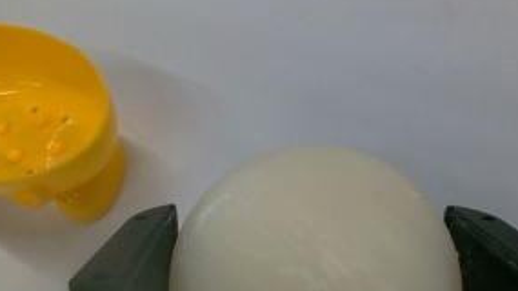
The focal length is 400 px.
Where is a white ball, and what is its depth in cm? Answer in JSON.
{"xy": [313, 279], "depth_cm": 7.5}
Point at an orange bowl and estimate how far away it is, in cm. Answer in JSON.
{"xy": [4, 115], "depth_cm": 20.4}
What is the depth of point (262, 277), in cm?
7.6
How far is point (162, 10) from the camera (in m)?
0.254
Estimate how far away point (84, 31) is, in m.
0.256
